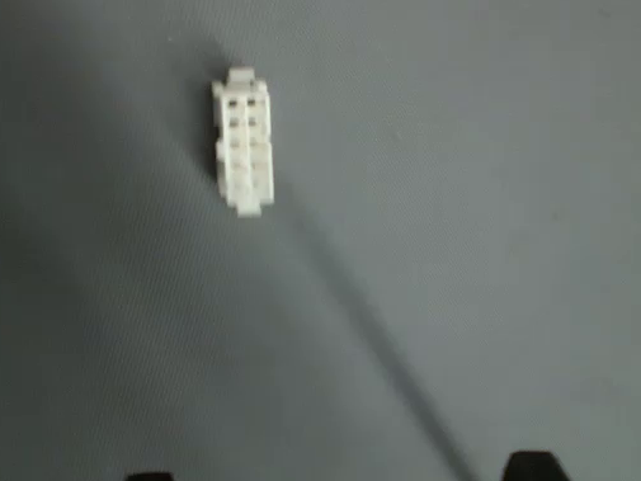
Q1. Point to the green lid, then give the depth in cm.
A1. I don't see the green lid anywhere in the frame.

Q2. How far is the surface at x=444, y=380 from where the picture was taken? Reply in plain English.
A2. I'd say 21.1 centimeters.

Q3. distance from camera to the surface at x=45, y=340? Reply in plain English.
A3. 18.6 centimeters from the camera.

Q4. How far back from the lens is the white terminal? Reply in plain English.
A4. The depth is 16.4 centimeters.

